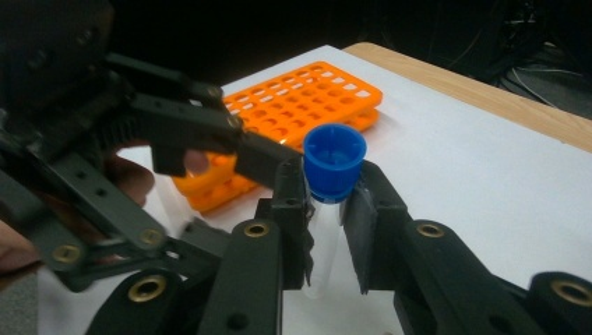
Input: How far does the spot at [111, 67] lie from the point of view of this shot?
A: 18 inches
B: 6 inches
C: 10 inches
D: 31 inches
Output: B: 6 inches
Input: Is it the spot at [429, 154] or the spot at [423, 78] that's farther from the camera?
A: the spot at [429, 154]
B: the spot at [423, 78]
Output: B: the spot at [423, 78]
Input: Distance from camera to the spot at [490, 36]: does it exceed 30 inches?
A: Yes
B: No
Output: A: Yes
